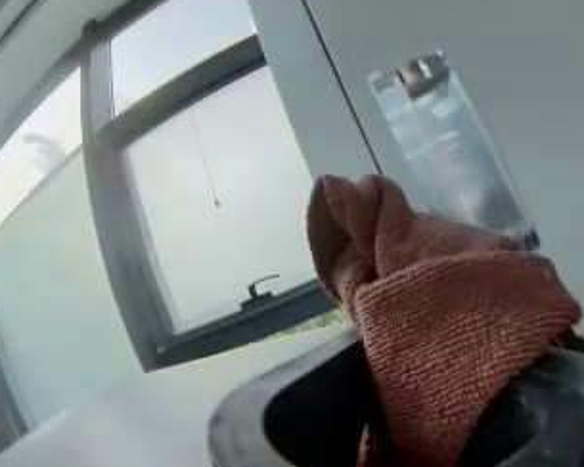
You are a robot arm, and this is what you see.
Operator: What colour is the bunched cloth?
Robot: Brown
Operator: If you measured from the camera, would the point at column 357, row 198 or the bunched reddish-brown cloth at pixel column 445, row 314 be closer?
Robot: The bunched reddish-brown cloth at pixel column 445, row 314
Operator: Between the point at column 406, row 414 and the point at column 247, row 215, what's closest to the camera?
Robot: The point at column 406, row 414
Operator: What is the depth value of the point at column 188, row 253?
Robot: ~99.1 cm
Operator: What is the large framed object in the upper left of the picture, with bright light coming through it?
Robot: A window
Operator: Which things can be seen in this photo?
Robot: A window with a handle, a bunched cloth, a clear shiny object, a pale wall and part of a dark gripper.
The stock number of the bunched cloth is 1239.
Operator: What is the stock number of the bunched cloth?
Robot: 1239
